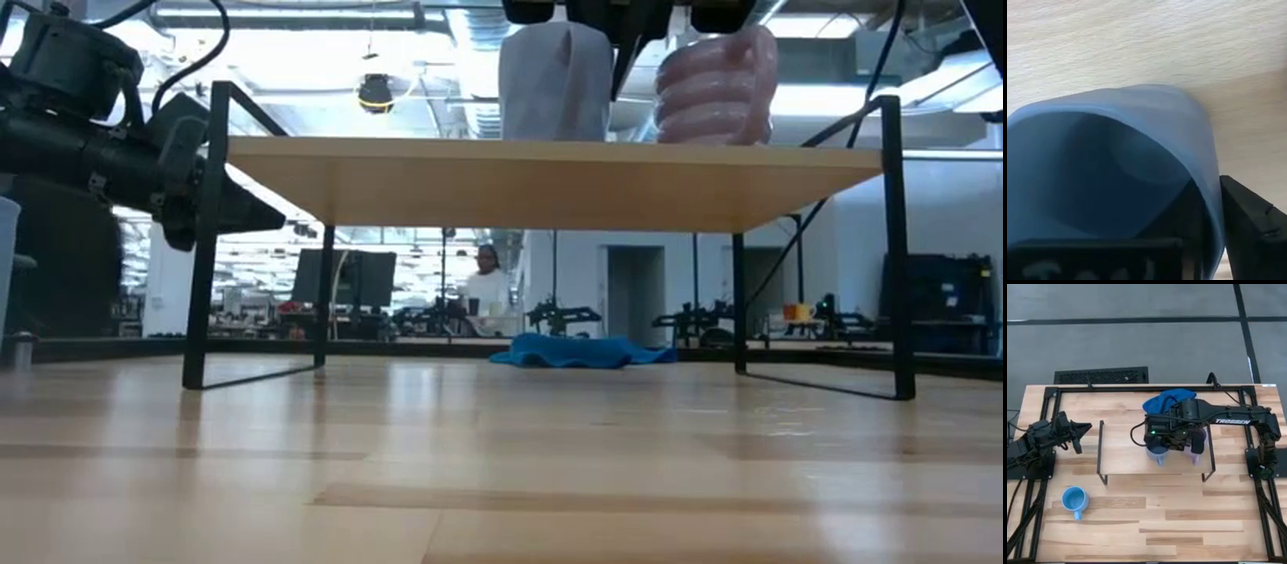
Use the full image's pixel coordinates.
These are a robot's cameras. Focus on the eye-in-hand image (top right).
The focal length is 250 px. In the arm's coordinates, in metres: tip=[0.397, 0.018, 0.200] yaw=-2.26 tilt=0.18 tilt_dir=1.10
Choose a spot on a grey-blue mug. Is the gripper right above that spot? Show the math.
Grey-blue mug: pixel (1082, 179)
Going straight down, the gripper lands at: (1218, 130)
Error right in the image: about -0.071 m
Error up in the image: about -0.016 m
Image right, in the arm's axes = (cos(yaw), sin(yaw)) = (cos(-2.26), sin(-2.26)) = (-0.636, -0.772)
Image up, in the arm's axes = (-sin(yaw), cos(yaw)) = (0.772, -0.636)
Move = error right * image right + error up * image up = -0.071 * (-0.636, -0.772) + (-0.016) * (0.772, -0.636) = (0.033, 0.065) m
Goal = tip + move = (0.397, 0.018) + (0.033, 0.065) = (0.430, 0.083) m
Distance to move = sqrt(0.033^2 + 0.065^2) = 0.073 m
Lined up (within 0.02 m)? 0.073 >= 0.02, so no
